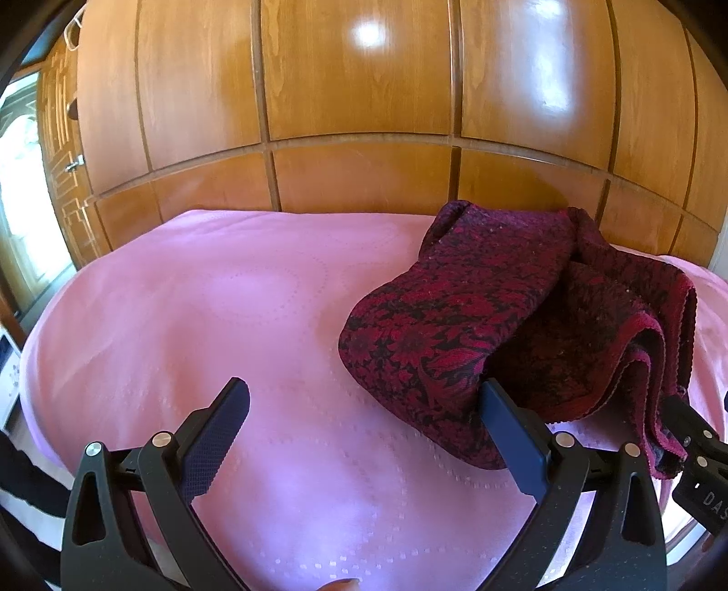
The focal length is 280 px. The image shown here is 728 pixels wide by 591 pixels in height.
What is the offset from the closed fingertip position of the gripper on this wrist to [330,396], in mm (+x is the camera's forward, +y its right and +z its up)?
(67, -27, -34)

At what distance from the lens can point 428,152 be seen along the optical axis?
1.505ft

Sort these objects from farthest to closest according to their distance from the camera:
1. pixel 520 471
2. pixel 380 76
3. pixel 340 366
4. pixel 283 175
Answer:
pixel 283 175
pixel 380 76
pixel 340 366
pixel 520 471

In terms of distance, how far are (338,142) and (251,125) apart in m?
0.182

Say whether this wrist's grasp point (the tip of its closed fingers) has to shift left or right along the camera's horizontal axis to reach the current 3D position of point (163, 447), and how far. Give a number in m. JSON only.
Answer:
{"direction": "left", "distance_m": 0.060}

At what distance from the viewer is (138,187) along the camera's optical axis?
0.498m

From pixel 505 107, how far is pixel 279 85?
417 mm

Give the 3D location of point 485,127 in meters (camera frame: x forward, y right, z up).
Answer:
(0.411, 0.218, 0.323)

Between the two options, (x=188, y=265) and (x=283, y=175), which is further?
(x=283, y=175)

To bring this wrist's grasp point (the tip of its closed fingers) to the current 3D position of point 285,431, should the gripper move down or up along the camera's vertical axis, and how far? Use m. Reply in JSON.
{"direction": "down", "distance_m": 0.054}

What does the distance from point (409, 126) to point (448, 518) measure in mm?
539

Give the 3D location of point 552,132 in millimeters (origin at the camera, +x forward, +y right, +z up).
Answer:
(387, 364, 335)

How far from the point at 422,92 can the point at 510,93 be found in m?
0.168

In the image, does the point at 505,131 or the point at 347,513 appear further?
the point at 505,131

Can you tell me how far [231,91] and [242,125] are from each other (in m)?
0.081

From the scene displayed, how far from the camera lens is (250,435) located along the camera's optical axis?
0.170 meters

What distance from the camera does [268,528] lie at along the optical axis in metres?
0.119

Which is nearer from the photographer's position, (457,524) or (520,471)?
(520,471)

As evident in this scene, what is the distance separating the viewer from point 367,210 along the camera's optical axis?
54.0 cm

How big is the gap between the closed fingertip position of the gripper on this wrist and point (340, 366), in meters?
0.093

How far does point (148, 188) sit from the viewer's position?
506 mm

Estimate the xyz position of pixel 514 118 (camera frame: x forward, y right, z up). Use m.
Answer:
(0.389, 0.275, 0.344)

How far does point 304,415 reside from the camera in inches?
7.29

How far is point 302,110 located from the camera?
41.9 centimetres

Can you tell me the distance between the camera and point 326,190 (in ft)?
1.702

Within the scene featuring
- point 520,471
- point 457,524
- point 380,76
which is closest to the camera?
point 520,471

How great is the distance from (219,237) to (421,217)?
35.9 centimetres
